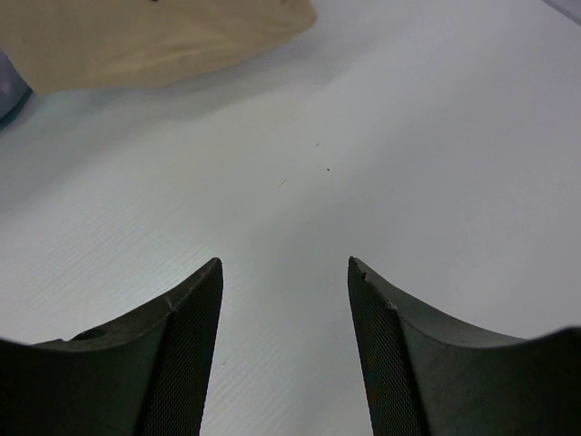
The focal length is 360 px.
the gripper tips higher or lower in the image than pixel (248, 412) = Higher
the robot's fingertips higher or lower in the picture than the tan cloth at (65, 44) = Lower
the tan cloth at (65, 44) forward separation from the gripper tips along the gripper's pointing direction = 191 millimetres
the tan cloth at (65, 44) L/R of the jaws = Left
